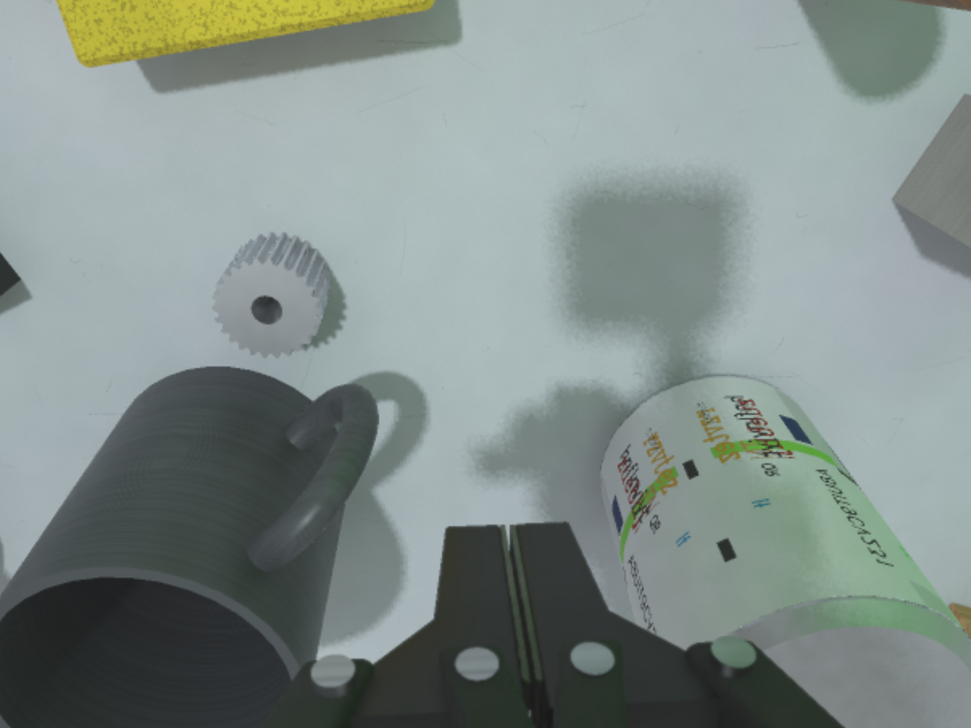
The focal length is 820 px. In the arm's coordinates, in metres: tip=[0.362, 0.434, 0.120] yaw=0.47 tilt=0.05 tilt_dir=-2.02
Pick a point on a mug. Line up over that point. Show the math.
Mug: at (194, 531)
Going straight down, the gripper lands at: (477, 222)
Error right in the picture: about -0.071 m
Error up in the picture: about -0.050 m
Picture right, in the arm's axes = (cos(yaw), sin(yaw)) = (cos(0.47), sin(0.47)) = (0.892, 0.453)
Picture up, in the arm's axes = (-sin(yaw), cos(yaw)) = (-0.453, 0.892)
Move = error right * picture right + error up * picture up = -0.071 * (0.892, 0.453) + (-0.050) * (-0.453, 0.892) = (-0.041, -0.077) m
Target = tip + move = (0.362, 0.434) + (-0.041, -0.077) = (0.321, 0.357) m
Distance to move = sqrt((-0.041)^2 + (-0.077)^2) = 0.087 m
Lined up already (within 0.02 m)? 0.087 >= 0.02, so no
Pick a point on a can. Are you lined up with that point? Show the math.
Can: at (786, 565)
Going straight down, the gripper lands at: (477, 222)
Error right in the picture: about 0.068 m
Error up in the picture: about -0.052 m
Picture right, in the arm's axes = (cos(yaw), sin(yaw)) = (cos(0.47), sin(0.47)) = (0.892, 0.453)
Picture up, in the arm's axes = (-sin(yaw), cos(yaw)) = (-0.453, 0.892)
Move = error right * picture right + error up * picture up = 0.068 * (0.892, 0.453) + (-0.052) * (-0.453, 0.892) = (0.084, -0.016) m
Target = tip + move = (0.362, 0.434) + (0.084, -0.016) = (0.446, 0.418) m
Distance to move = sqrt(0.084^2 + (-0.016)^2) = 0.086 m
Lined up (within 0.02 m)? 0.086 >= 0.02, so no
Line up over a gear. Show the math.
Gear: at (278, 278)
Going straight down, the gripper lands at: (477, 222)
Error right in the picture: about -0.057 m
Error up in the picture: about -0.008 m
Picture right, in the arm's axes = (cos(yaw), sin(yaw)) = (cos(0.47), sin(0.47)) = (0.892, 0.453)
Picture up, in the arm's axes = (-sin(yaw), cos(yaw)) = (-0.453, 0.892)
Move = error right * picture right + error up * picture up = -0.057 * (0.892, 0.453) + (-0.008) * (-0.453, 0.892) = (-0.047, -0.033) m
Target = tip + move = (0.362, 0.434) + (-0.047, -0.033) = (0.315, 0.401) m
Distance to move = sqrt((-0.047)^2 + (-0.033)^2) = 0.057 m
Lined up already (within 0.02 m)? 0.057 >= 0.02, so no
